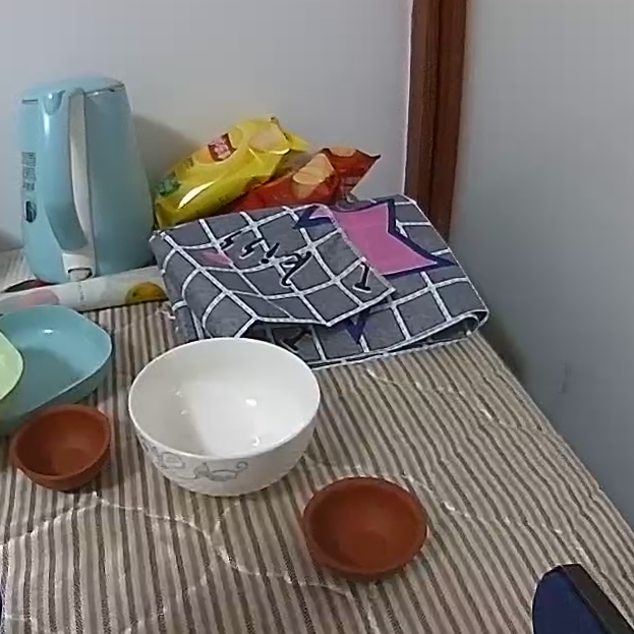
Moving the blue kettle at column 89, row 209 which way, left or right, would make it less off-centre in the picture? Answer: Right
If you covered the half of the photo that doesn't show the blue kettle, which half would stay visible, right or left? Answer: Left
